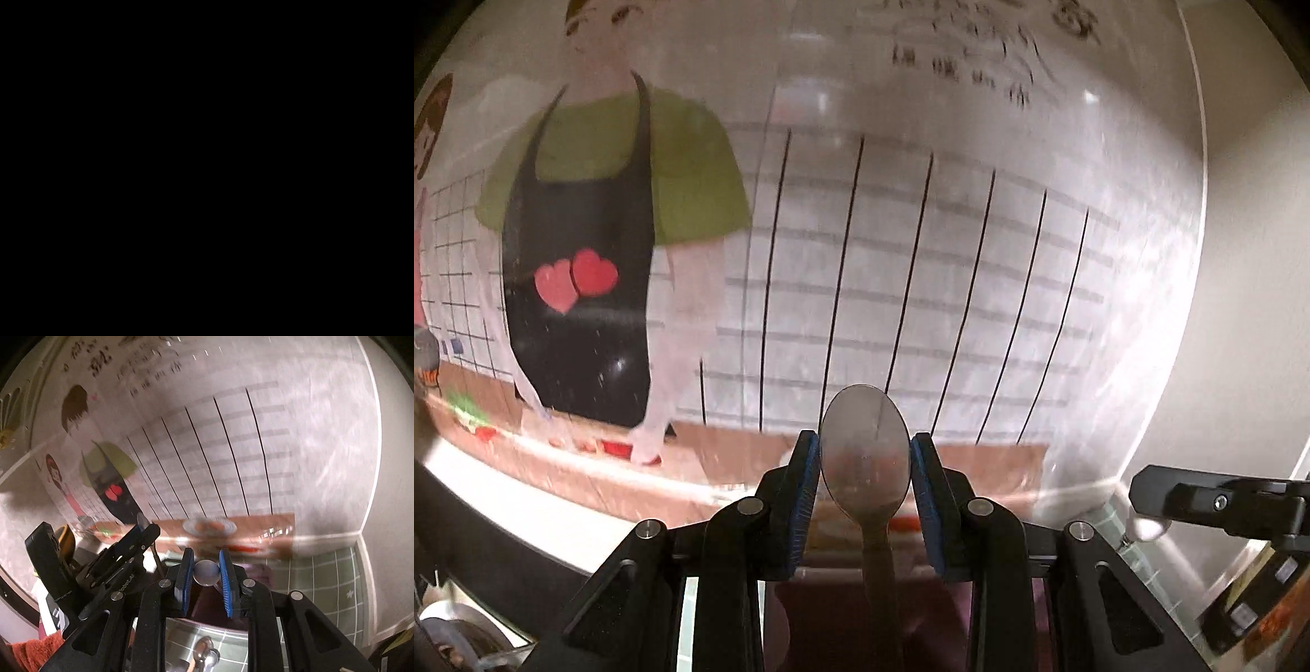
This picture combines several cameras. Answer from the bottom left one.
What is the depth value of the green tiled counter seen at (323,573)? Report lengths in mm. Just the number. 221
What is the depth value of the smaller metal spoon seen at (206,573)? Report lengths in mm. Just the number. 111
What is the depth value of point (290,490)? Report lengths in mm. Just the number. 209
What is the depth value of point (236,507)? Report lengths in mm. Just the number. 263
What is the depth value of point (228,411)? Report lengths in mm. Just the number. 166
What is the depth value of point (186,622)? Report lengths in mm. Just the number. 257
